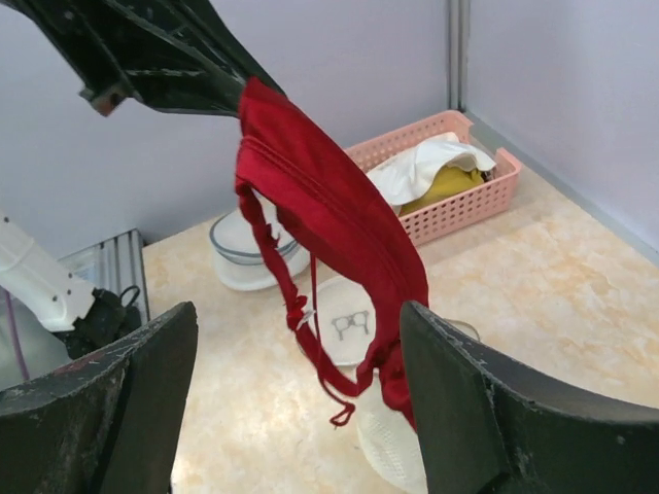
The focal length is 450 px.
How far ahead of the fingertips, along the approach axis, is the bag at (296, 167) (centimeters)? 5.5
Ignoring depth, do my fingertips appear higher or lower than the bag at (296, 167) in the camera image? lower
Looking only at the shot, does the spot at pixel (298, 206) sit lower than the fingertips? no
